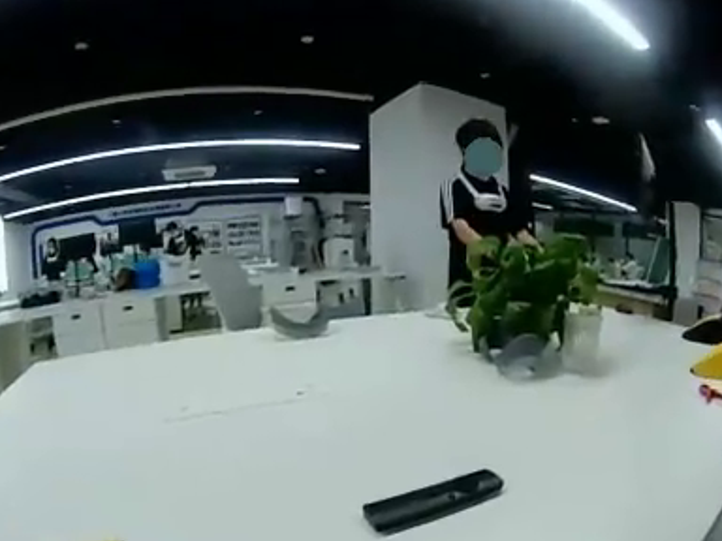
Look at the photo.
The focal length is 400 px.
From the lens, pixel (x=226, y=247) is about 492 cm away.
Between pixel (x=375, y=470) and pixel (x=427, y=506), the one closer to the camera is pixel (x=427, y=506).
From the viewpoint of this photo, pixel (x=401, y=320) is 127 cm away.
